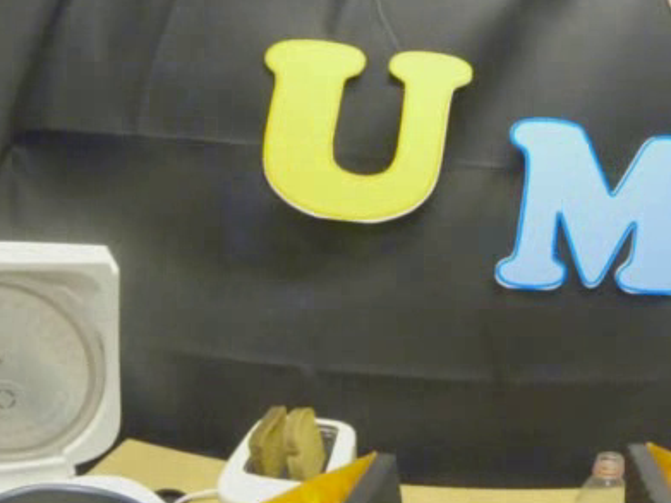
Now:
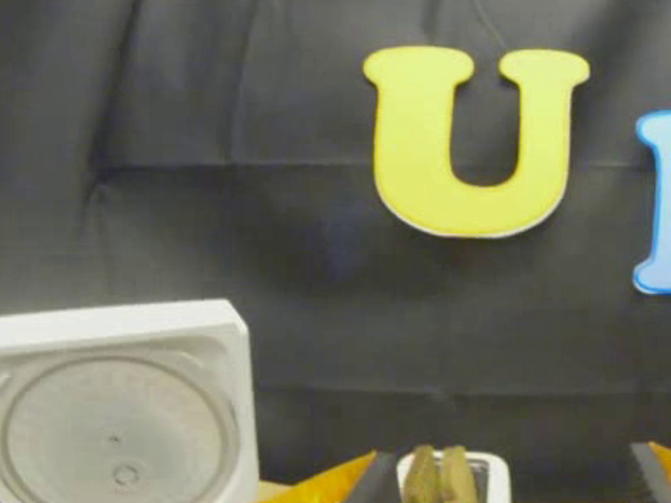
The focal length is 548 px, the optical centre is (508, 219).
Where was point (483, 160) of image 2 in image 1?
[363, 151]
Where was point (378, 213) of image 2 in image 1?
[262, 192]
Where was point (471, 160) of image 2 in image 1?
[352, 150]
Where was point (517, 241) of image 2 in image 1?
[388, 229]
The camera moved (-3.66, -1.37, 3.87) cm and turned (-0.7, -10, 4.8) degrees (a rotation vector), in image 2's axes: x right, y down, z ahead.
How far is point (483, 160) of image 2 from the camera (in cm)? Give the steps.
Match in image 1: (363, 151)
Lens distortion: too large to triangulate
Depth ~ 57.0 cm
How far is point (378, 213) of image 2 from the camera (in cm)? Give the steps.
Match in image 1: (262, 192)
Lens distortion: too large to triangulate
Depth ~ 56.4 cm
